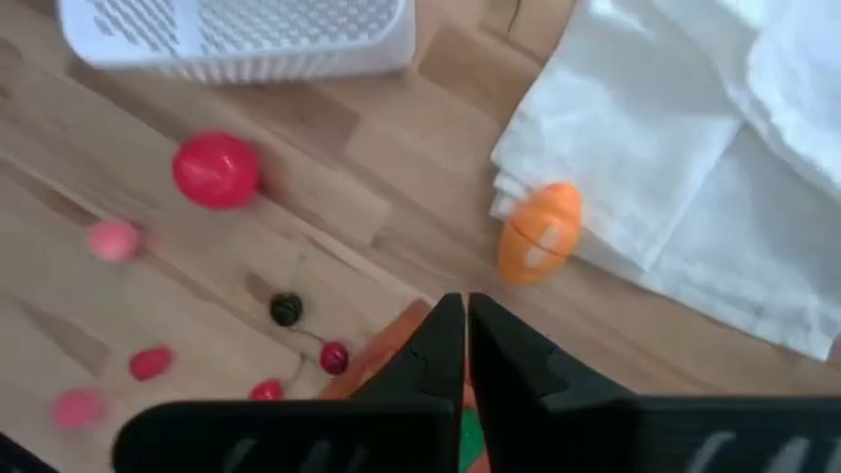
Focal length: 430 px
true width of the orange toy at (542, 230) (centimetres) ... 4.6
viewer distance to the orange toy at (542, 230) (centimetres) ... 25.5
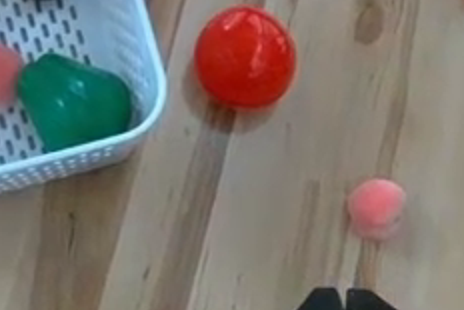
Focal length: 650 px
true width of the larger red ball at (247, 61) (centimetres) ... 5.3
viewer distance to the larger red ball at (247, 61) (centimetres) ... 33.7
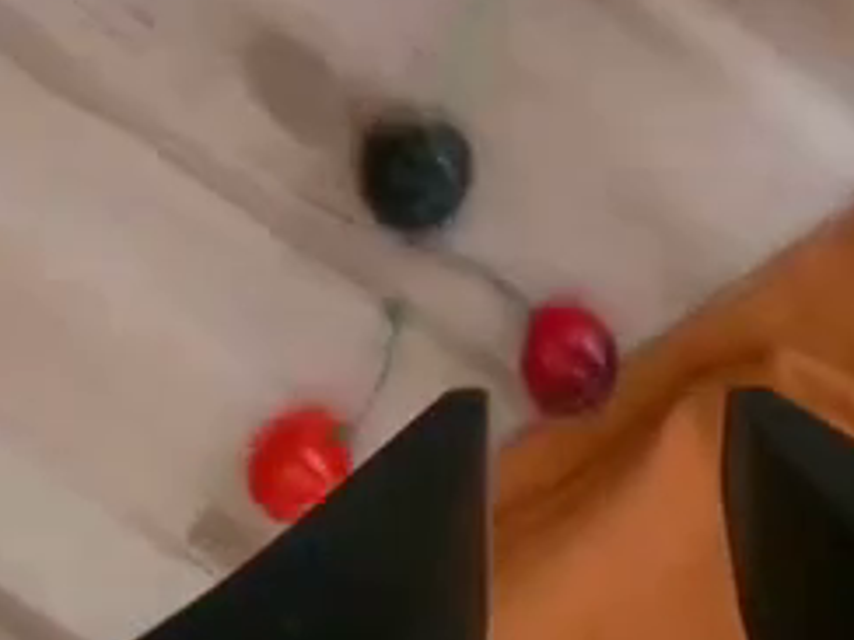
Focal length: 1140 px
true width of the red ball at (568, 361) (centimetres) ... 2.0
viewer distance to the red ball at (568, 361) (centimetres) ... 23.5
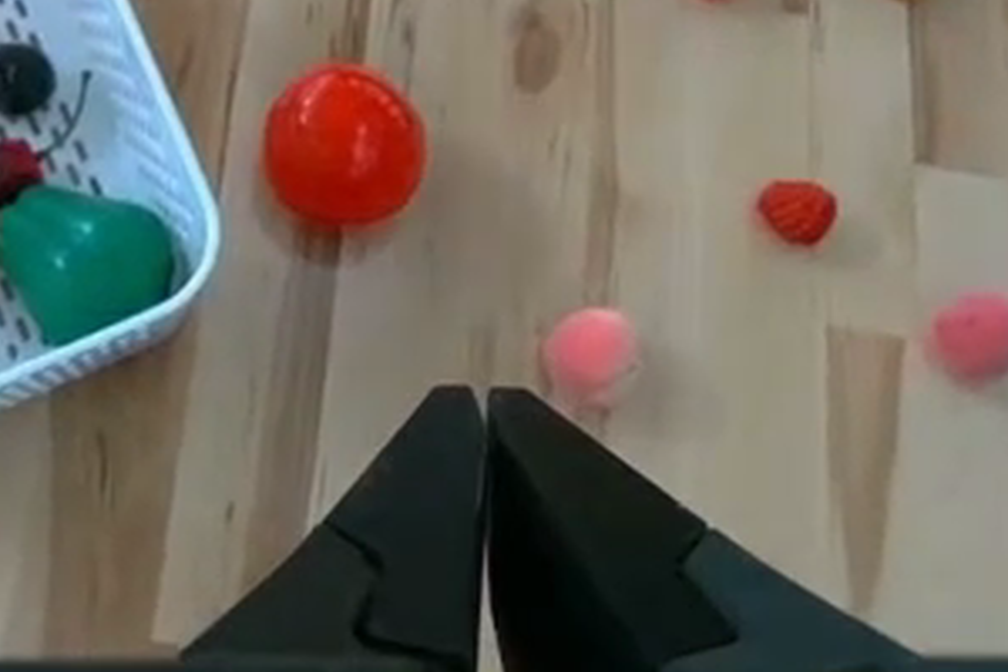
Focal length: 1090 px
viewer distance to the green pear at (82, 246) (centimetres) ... 32.5
